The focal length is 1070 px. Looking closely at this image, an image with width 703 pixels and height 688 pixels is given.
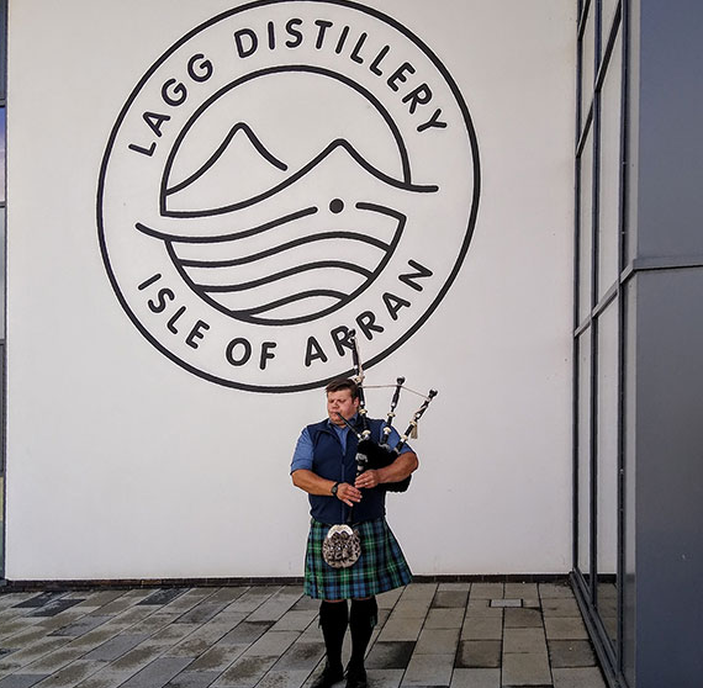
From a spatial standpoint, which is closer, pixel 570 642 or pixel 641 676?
pixel 641 676

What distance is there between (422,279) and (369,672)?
2.54 m

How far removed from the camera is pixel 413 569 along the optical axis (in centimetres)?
604

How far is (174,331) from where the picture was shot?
20.6 feet

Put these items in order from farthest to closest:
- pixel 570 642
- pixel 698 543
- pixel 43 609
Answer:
pixel 43 609 > pixel 570 642 > pixel 698 543

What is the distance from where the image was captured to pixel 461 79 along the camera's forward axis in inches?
240

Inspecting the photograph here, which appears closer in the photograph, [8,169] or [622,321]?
[622,321]

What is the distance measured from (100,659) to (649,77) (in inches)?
128

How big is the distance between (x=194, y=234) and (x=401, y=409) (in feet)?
5.26

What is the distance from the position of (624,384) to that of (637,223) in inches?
22.6

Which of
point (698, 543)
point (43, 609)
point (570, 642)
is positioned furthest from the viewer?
point (43, 609)

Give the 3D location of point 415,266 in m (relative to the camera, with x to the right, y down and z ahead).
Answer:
(0.36, -0.44, 6.09)

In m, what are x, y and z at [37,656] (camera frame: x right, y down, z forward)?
(-1.38, 1.38, 4.71)

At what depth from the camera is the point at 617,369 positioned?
3.69 m

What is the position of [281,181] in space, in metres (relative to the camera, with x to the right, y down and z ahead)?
(-0.41, -0.95, 6.23)

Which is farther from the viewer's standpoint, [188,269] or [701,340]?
[188,269]

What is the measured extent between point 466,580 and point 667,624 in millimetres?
2935

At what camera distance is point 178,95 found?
6366 millimetres

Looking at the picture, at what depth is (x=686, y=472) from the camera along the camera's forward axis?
3130mm

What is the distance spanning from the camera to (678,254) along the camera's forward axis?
10.2 feet

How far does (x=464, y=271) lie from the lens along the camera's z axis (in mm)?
6049

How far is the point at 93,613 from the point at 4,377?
1.67 meters

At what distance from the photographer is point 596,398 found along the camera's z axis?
4.72 meters
